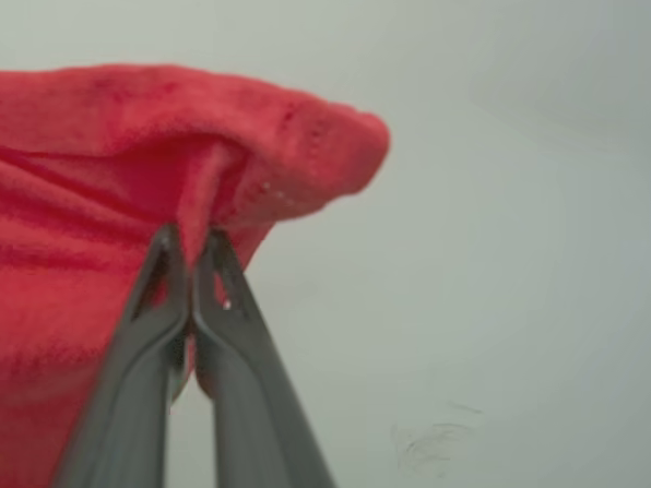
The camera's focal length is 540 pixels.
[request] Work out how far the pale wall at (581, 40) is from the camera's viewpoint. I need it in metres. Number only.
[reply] 0.509
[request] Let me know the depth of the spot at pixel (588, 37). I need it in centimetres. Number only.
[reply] 51.1
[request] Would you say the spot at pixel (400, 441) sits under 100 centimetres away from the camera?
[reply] yep
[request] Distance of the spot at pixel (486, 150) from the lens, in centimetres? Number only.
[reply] 51.7
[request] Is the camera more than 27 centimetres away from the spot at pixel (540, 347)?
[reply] yep
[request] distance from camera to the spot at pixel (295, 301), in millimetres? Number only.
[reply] 543
